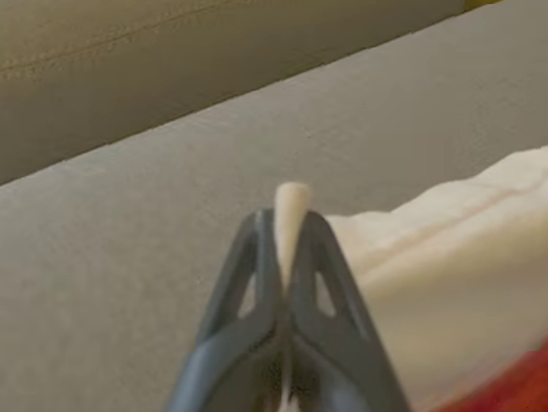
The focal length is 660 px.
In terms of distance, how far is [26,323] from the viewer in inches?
9.41

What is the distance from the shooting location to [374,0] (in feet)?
1.983

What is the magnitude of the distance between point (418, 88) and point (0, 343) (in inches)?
9.38

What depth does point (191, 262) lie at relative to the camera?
260 mm

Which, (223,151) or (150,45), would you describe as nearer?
(223,151)

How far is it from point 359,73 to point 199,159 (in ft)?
0.371

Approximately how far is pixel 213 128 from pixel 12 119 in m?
0.188

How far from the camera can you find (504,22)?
412 mm

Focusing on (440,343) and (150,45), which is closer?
(440,343)

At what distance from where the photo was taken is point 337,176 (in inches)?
11.74

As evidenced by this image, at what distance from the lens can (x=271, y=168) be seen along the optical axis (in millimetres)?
302

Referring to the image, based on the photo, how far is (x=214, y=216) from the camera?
28.0 cm

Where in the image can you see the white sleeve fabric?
(499, 255)

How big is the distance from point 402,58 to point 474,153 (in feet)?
0.306

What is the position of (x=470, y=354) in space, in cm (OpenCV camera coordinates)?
(4.2, 3.1, 14.1)

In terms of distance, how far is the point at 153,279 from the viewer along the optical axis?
0.833 feet

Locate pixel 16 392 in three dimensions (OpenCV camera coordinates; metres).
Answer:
(-0.084, 0.061, 0.220)

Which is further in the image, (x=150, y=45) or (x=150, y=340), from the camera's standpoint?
(x=150, y=45)
